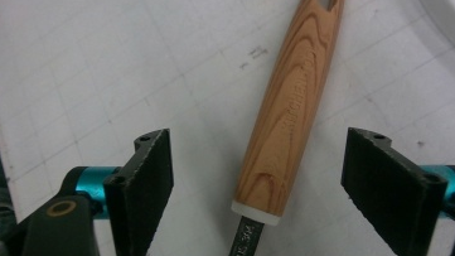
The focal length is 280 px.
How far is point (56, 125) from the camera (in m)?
0.158
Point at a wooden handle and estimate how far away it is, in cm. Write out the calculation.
Location: (276, 145)
Opposite edges: (268, 87), (317, 103)
Span in the image = sqrt((317 - 268)^2 + (103 - 87)^2) = 52 px
Actual span: about 2.1 cm
Distance from the camera = focal length * actual span / span in the image = 280 * 2.1 / 52 = 11.3 cm
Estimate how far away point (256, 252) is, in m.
0.116
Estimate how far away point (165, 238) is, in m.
0.128
